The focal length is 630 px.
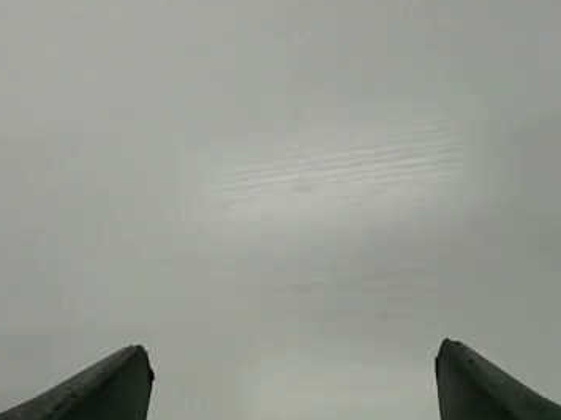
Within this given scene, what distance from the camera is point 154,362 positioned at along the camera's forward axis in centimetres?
49.8

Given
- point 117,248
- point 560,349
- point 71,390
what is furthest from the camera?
point 117,248

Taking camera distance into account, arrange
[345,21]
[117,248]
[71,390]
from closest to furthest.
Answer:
[71,390]
[345,21]
[117,248]

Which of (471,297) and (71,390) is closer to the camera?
(71,390)

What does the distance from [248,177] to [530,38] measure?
0.20m

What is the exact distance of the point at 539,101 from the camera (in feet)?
1.16

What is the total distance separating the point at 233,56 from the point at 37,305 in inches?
11.19

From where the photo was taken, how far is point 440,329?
1.276 feet

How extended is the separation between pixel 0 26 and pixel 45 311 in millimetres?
242

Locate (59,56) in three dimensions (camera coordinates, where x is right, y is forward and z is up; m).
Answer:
(-0.174, 0.517, 0.120)

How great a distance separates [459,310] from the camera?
383mm

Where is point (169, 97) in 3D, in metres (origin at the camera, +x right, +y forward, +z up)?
(-0.080, 0.471, 0.081)

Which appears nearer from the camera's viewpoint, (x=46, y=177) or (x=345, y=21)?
(x=345, y=21)

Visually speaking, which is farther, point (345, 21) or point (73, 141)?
point (73, 141)

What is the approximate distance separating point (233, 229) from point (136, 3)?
0.18 m

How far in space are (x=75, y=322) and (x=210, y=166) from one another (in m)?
0.19

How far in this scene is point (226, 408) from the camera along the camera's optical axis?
0.47 m

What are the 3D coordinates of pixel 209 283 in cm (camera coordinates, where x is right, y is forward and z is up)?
(-5.3, 46.8, -5.5)

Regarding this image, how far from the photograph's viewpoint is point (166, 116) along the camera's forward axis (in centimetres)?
47.3

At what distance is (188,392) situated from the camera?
485 mm

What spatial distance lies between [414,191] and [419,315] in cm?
7.9

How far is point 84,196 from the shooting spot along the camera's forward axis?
51.7 cm

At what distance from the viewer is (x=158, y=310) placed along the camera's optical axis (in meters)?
0.49
